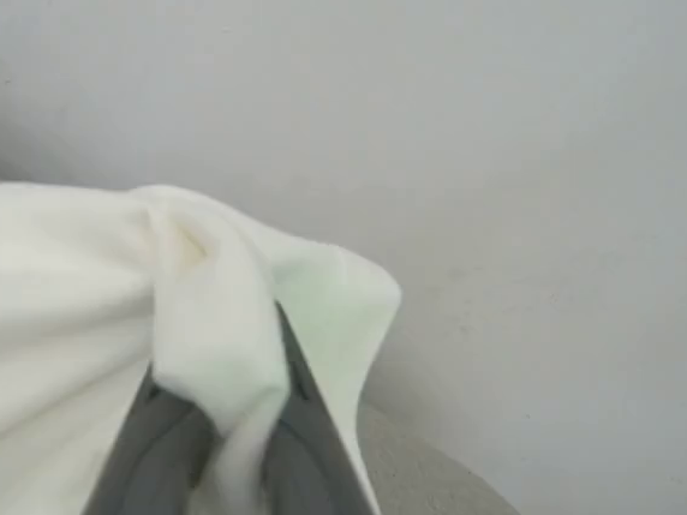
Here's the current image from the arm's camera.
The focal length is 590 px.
- Which object has the greater depth, the point at 405,383 or the point at 680,180?
= point at 405,383
- Which object has the greater depth, the point at 476,389 or the point at 656,115?
= point at 476,389
- Which object has the greater depth, the point at 639,333 or the point at 353,73?
= point at 639,333
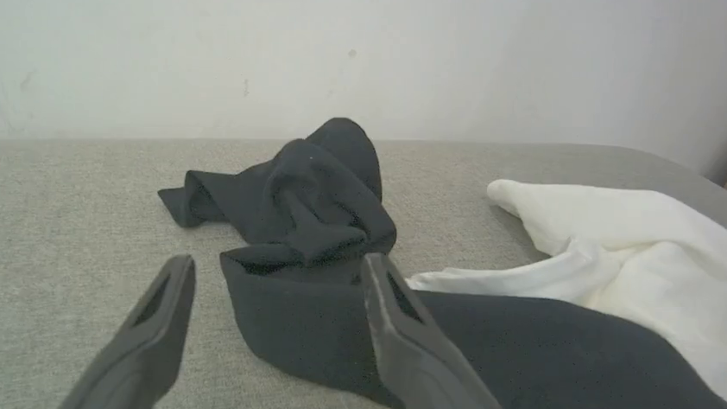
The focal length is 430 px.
- Which object has the greater depth, the bunched sleeve at 297,199 or the point at 540,251?
= point at 540,251
- Which object has the greater depth, the point at 445,9 or the point at 139,207?
= point at 445,9
- Which object has the greater depth, the point at 412,379 or the point at 336,35?
= point at 336,35
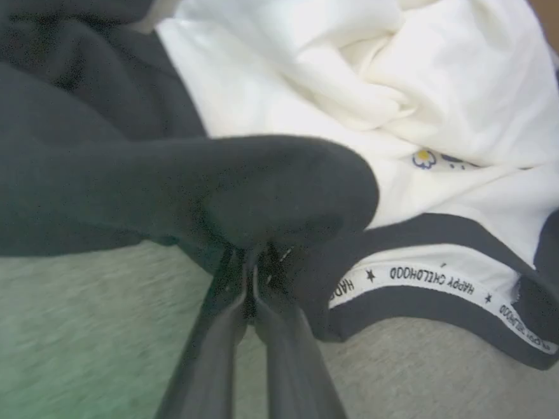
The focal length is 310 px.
- Which object has the greater depth, the point at 16,392 or the collar at 428,280?
= collar at 428,280
- Which object has the greater depth, the point at 540,258 or the point at 479,402?
= point at 540,258
- Which object has the greater depth, the point at 93,353 or the point at 496,360?
= point at 496,360
